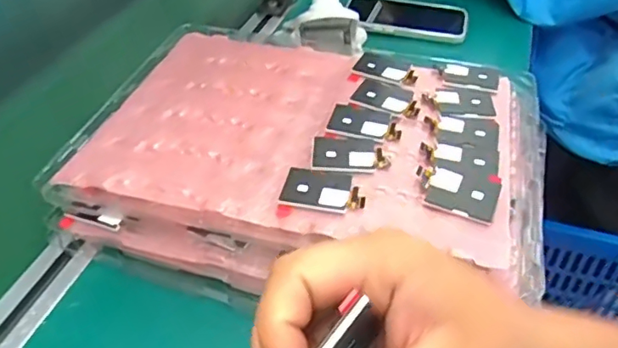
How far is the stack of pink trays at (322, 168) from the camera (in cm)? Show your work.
Edges: (35, 177), (541, 248)
Actual span ≈ 42.3 cm
Span in pixels = √((541 - 35)² + (248 - 177)²) = 511 px
Focal length ≈ 540 px
Distance from the camera = focal length · actual span / span in pixels = 540 · 42.3 / 511 = 44.7 cm
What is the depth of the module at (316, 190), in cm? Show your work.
Edges: (282, 187), (365, 199)
Actual span ≈ 5.9 cm
Span in pixels = √((365 - 282)² + (199 - 187)²) = 84 px
Distance from the camera = focal length · actual span / span in pixels = 540 · 5.9 / 84 = 37.9 cm
